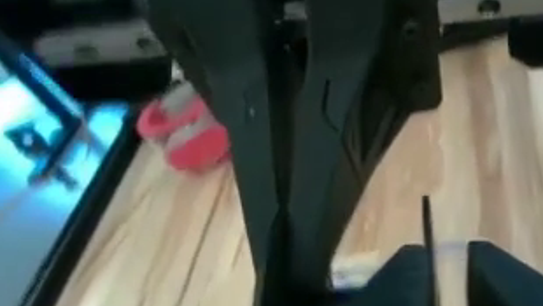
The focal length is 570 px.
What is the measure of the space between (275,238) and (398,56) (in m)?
0.06

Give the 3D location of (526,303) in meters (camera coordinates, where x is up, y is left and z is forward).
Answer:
(-0.021, -0.035, 0.072)

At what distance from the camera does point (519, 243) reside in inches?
13.30

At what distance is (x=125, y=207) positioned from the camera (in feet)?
2.01

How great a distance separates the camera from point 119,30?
0.18m

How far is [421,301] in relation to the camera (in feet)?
0.25

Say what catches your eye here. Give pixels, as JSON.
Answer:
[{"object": "thin strand", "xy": [430, 242]}]

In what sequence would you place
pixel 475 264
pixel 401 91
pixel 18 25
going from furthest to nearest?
pixel 18 25
pixel 401 91
pixel 475 264

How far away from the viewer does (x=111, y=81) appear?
20.3 centimetres

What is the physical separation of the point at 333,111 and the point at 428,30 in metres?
0.04

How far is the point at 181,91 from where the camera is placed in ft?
2.04

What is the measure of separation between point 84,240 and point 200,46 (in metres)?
0.49

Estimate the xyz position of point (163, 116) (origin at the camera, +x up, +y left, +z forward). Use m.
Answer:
(0.036, 0.103, 0.604)

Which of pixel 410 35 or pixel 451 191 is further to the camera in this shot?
pixel 451 191

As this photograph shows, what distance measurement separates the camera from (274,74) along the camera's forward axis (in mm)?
144

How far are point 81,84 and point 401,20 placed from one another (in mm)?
114

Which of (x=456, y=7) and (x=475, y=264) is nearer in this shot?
(x=475, y=264)

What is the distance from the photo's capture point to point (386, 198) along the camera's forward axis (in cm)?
42.9
